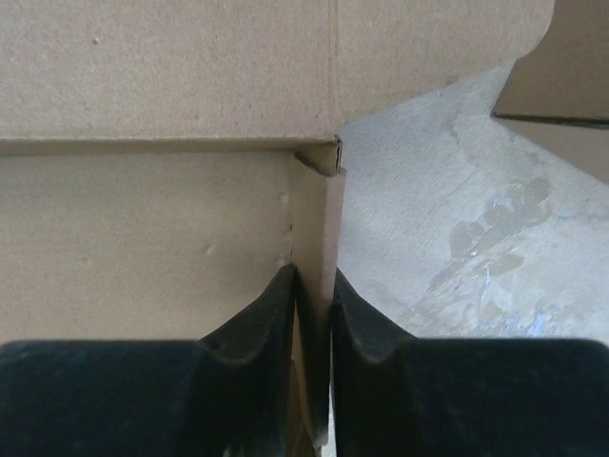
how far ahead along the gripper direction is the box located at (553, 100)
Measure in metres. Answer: 0.036 m ahead.
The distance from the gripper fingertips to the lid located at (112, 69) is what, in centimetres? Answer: 9.8 cm, roughly.
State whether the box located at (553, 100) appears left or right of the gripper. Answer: My answer: right.
